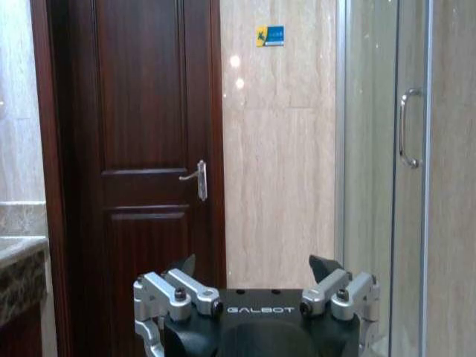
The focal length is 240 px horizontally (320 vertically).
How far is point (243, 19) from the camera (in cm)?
106.2
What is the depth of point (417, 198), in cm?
65.3
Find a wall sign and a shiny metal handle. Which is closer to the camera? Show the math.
Wall sign: at (268, 35), depth ≈ 106.7 cm
Shiny metal handle: at (201, 174), depth ≈ 117.6 cm
Compare the depths: 106.7 < 117.6
Answer: wall sign
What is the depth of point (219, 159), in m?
1.07
